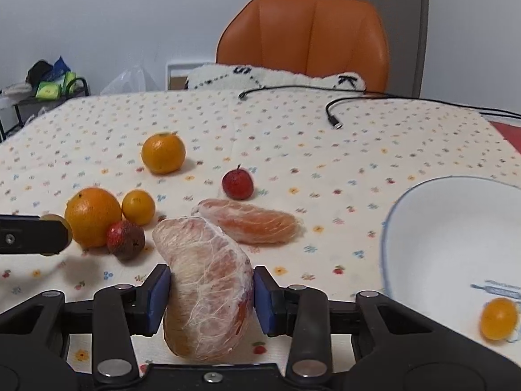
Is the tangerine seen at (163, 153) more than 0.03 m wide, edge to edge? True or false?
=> True.
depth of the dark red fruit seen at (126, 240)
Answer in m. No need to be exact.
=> Roughly 0.20 m.
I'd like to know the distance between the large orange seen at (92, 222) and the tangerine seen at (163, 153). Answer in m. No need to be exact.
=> Roughly 0.10 m.
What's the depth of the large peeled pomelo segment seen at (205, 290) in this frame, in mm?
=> Roughly 125 mm.
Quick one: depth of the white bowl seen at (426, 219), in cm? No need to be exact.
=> Roughly 18 cm.
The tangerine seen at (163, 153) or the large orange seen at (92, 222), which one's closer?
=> The large orange.
